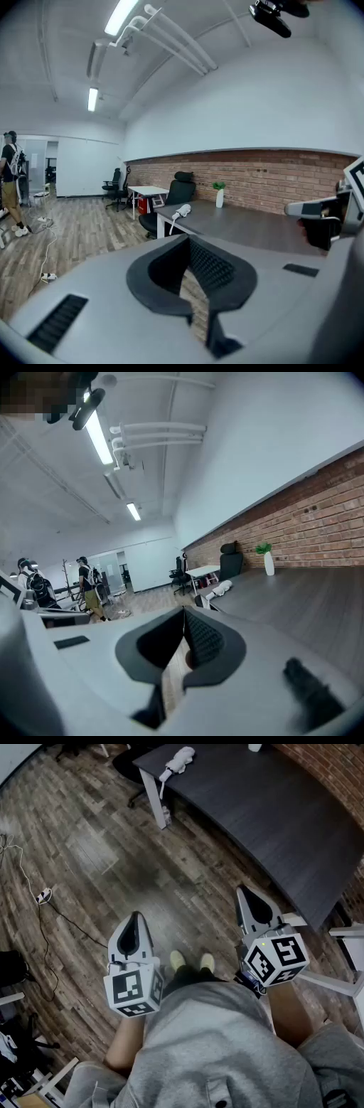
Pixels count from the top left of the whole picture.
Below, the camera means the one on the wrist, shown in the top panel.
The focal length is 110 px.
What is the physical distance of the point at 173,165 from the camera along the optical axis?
200.2cm

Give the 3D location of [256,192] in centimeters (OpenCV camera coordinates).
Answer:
(82.4, 12.3, 104.1)

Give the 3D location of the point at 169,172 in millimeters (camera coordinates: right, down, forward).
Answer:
(-260, -175, 2102)

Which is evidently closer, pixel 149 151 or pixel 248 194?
pixel 248 194

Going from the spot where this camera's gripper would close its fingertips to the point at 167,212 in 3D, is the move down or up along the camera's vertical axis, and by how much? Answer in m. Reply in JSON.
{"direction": "down", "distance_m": 0.211}

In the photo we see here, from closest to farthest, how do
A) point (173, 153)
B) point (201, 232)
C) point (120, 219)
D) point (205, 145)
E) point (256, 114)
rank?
point (201, 232) < point (256, 114) < point (205, 145) < point (173, 153) < point (120, 219)

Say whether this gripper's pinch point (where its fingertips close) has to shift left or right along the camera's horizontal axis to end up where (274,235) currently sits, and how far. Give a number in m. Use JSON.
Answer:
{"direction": "right", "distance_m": 0.588}

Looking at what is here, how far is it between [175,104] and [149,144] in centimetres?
109.8

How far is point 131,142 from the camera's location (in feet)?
10.937

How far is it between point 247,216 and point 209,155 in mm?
953

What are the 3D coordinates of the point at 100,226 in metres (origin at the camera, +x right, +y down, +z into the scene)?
(-1.587, 0.852, 1.713)

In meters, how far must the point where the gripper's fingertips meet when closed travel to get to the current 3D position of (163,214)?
0.799

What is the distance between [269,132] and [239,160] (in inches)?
18.25

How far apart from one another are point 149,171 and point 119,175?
1888 mm

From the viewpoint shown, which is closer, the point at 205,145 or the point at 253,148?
the point at 253,148

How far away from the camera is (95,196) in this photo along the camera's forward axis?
3408 mm

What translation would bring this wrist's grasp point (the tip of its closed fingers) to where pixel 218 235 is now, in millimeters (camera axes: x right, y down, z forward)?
(197, 265, 466)

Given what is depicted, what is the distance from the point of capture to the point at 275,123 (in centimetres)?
76.6

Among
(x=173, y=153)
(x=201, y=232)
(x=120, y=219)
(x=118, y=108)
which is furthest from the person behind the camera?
(x=118, y=108)

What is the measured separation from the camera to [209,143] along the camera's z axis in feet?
4.336

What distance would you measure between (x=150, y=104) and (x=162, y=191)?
2.427 metres

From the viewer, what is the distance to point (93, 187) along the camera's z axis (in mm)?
3351

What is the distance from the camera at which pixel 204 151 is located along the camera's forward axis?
4.617 ft

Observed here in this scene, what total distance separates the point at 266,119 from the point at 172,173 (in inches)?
65.23

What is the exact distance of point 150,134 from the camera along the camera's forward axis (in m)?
2.419

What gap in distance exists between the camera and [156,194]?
169.2cm

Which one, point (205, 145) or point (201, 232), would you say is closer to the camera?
point (201, 232)
